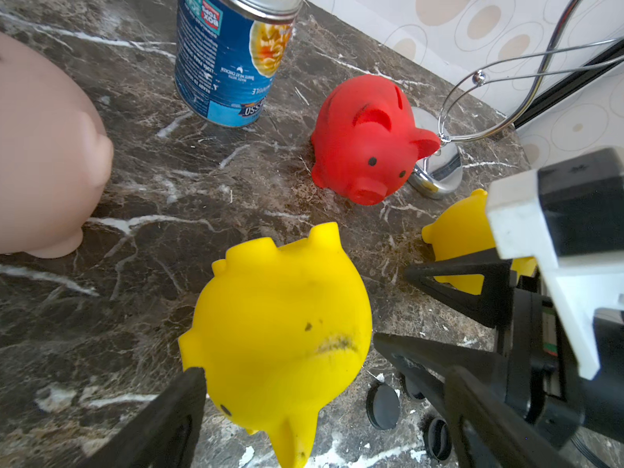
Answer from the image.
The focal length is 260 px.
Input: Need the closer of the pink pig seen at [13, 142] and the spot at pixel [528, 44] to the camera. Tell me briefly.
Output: Should be the pink pig seen at [13, 142].
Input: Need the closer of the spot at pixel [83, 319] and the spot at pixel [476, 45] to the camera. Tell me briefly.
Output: Should be the spot at pixel [83, 319].
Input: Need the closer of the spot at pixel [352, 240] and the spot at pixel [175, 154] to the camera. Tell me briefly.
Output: Should be the spot at pixel [175, 154].
